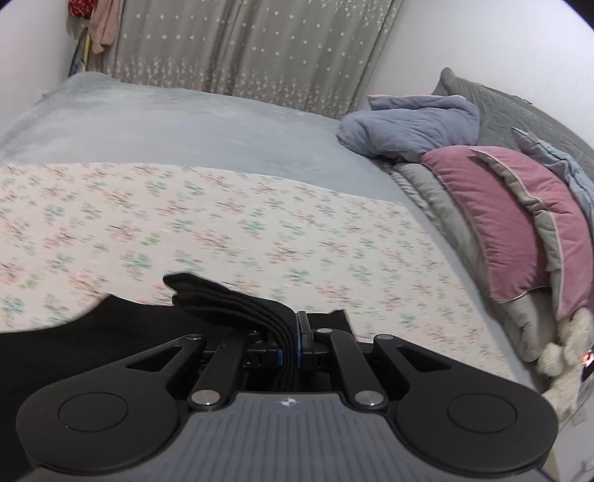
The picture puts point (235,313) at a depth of 122 millimetres.
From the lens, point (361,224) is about 582 millimetres away.
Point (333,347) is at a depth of 89 millimetres.
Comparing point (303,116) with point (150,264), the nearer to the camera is point (150,264).
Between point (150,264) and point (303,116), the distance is 1116 millimetres.
